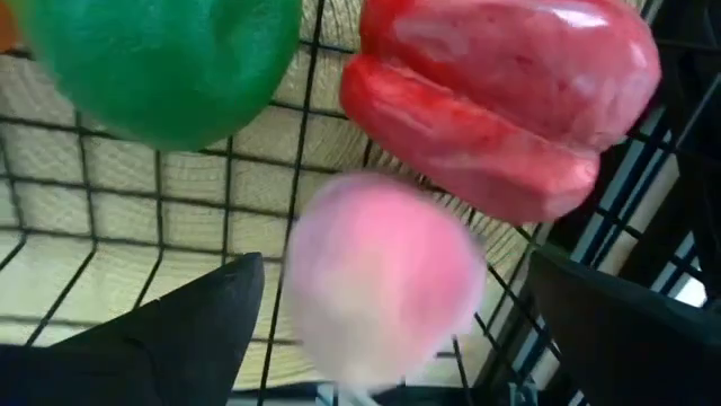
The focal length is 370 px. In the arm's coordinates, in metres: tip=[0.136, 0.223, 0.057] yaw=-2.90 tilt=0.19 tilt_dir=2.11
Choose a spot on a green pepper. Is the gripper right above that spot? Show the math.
Green pepper: pixel (169, 67)
Going straight down, the gripper lands at: (382, 166)
Gap right in the picture ≈ -0.057 m
Gap up in the picture ≈ 0.055 m
Picture right, in the arm's axes = (cos(yaw), sin(yaw)) = (cos(-2.90), sin(-2.90)) = (-0.971, -0.239)
Picture up, in the arm's axes = (-sin(yaw), cos(yaw)) = (0.239, -0.971)
Move = gap right * picture right + gap up * picture up = -0.057 * (-0.971, -0.239) + 0.055 * (0.239, -0.971) = (0.068, -0.040) m
Target = tip + move = (0.136, 0.223) + (0.068, -0.040) = (0.204, 0.183) m
Length of the move = sqrt(0.068^2 + (-0.040)^2) = 0.079 m
Lined up (within 0.02 m)? 0.079 >= 0.02, so no
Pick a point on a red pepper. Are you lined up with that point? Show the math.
Red pepper: pixel (497, 88)
Going straight down, the gripper lands at: (382, 166)
Gap right in the picture ≈ 0.023 m
Gap up in the picture ≈ 0.050 m
Picture right, in the arm's axes = (cos(yaw), sin(yaw)) = (cos(-2.90), sin(-2.90)) = (-0.971, -0.239)
Picture up, in the arm's axes = (-sin(yaw), cos(yaw)) = (0.239, -0.971)
Move = gap right * picture right + gap up * picture up = 0.023 * (-0.971, -0.239) + 0.050 * (0.239, -0.971) = (-0.010, -0.054) m
Target = tip + move = (0.136, 0.223) + (-0.010, -0.054) = (0.126, 0.169) m
Length of the move = sqrt((-0.010)^2 + (-0.054)^2) = 0.055 m
Lined up (within 0.02 m)? 0.055 >= 0.02, so no
